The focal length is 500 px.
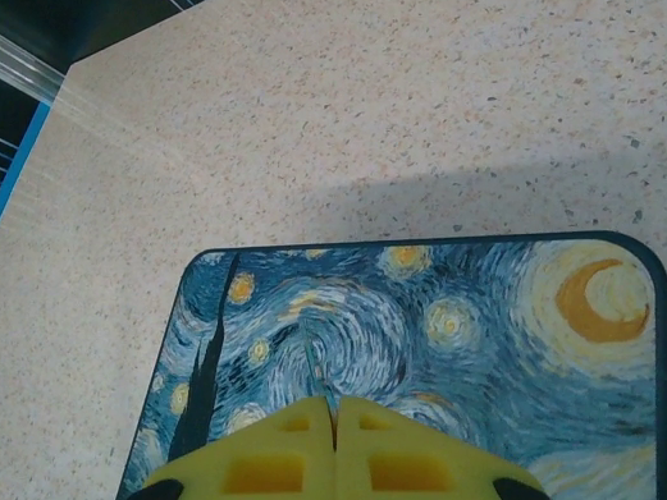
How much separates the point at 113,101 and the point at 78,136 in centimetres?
6.3

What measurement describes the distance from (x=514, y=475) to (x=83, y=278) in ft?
1.409

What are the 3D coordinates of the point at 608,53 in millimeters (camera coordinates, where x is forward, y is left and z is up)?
(219, -122, 87)

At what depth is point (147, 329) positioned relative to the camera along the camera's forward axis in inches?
13.51

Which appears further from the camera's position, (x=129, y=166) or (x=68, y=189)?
(x=68, y=189)

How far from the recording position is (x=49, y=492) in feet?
1.118

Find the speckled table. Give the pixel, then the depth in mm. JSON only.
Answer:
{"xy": [455, 81], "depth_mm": 265}

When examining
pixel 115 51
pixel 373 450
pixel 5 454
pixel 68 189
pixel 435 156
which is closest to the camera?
pixel 373 450

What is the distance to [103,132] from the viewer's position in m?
0.517

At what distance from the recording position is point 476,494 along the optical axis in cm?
6.1

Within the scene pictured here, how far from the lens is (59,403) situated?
37.4 cm

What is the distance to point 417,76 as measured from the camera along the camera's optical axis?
11.10 inches

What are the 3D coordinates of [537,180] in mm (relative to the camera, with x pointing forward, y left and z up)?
(217, -88, 30)

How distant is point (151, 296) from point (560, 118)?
28.1 cm

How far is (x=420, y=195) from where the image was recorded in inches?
9.86

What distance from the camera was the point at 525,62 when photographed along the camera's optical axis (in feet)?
0.798

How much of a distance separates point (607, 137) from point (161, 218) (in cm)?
30.6

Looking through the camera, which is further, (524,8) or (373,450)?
(524,8)
